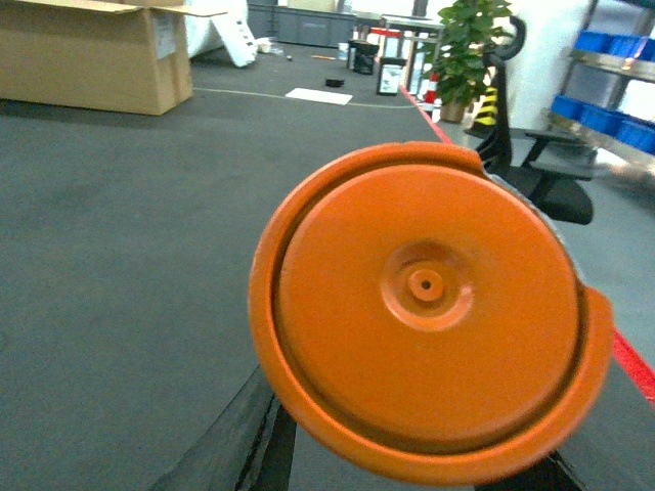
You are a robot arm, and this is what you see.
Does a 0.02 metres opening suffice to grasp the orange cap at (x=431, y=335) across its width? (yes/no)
No.
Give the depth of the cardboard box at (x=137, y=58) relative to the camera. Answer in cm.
Its depth is about 100.2 centimetres.
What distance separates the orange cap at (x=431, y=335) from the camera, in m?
Maybe 0.066 metres.
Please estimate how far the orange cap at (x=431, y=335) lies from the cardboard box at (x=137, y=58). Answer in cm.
The distance is about 117.3 centimetres.
